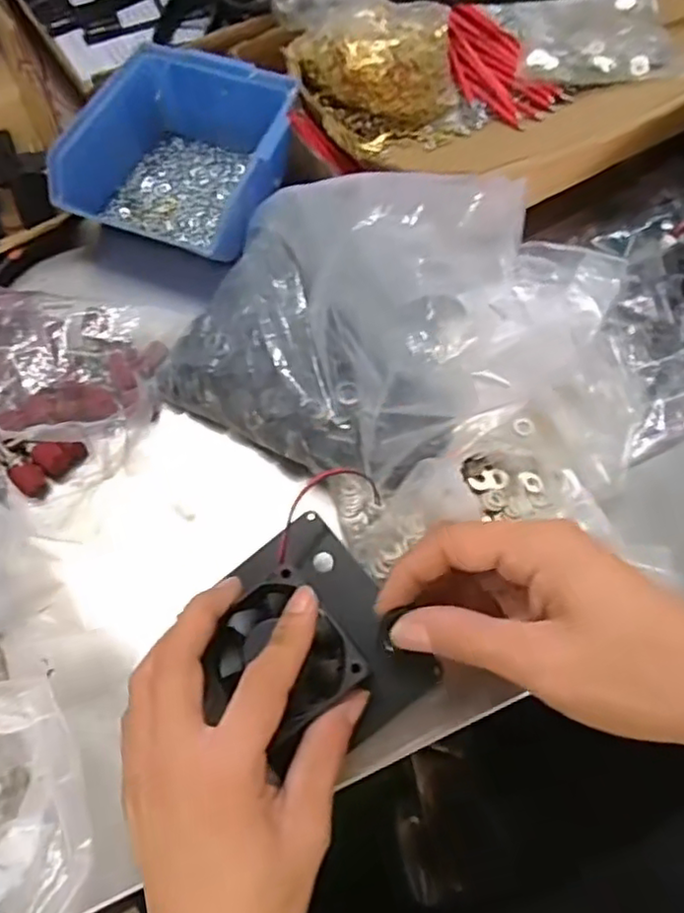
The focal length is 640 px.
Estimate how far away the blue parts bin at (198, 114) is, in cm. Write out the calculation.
Endpoints: (76, 116), (281, 184)
True size ≈ 14.5 cm
Size in the image = sqrt((281 - 76)^2 + (184 - 116)^2) = 216 px
Depth = focal length * true size / size in the image = 640 * 14.5 / 216 = 43.0 cm
